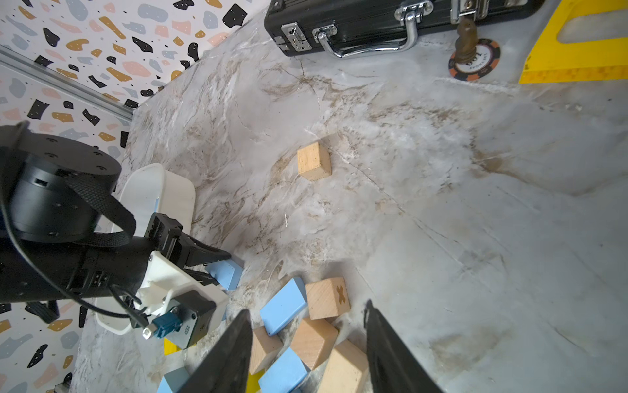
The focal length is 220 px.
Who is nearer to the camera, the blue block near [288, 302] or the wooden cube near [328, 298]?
The wooden cube sits closer.

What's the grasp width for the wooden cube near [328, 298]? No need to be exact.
Somewhere near 4 centimeters.

